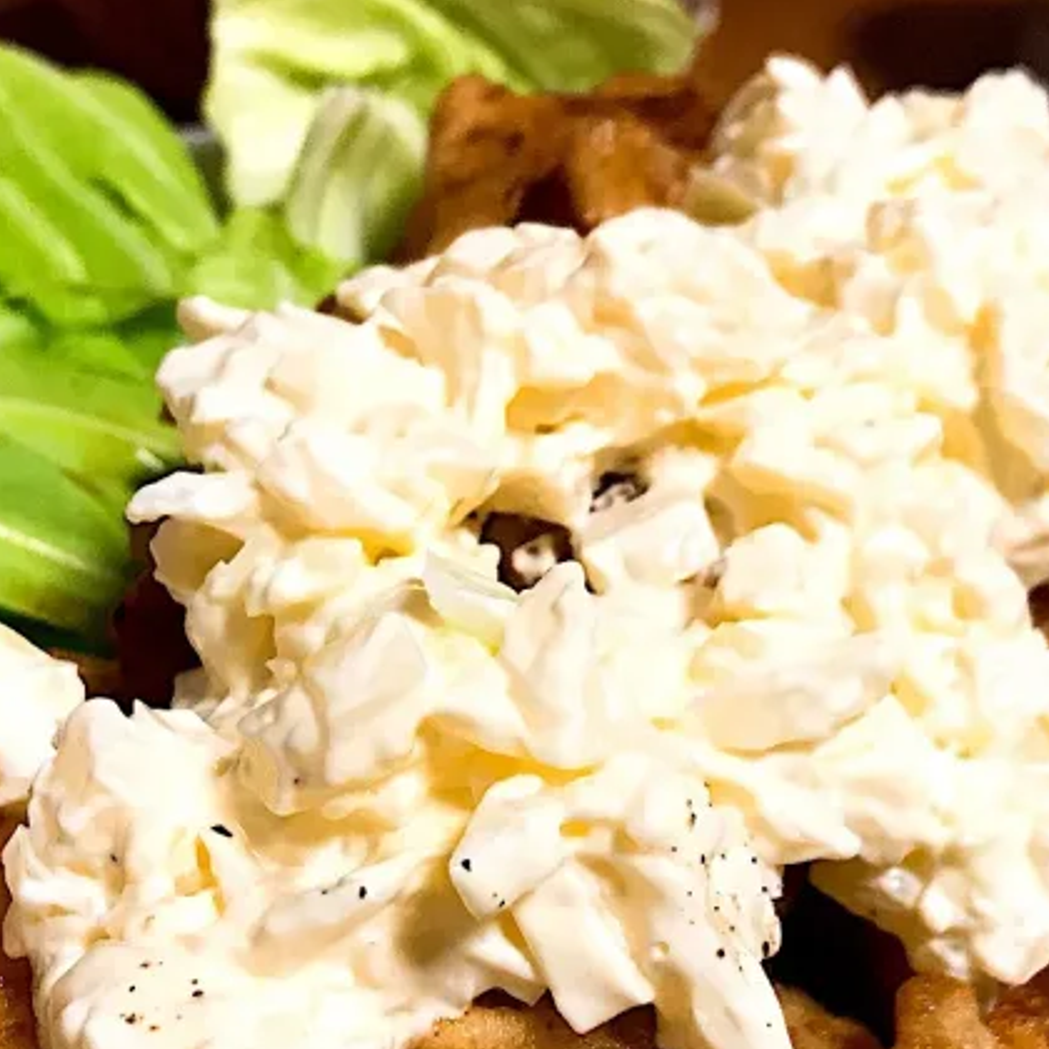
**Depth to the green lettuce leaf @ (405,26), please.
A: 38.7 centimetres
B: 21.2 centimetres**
A

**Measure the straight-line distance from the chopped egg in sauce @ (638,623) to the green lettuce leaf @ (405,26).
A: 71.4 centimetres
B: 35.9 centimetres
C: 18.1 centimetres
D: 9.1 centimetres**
C

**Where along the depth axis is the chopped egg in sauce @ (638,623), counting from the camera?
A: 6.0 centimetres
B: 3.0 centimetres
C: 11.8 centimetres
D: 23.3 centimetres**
D

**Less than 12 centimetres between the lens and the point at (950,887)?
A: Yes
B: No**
B

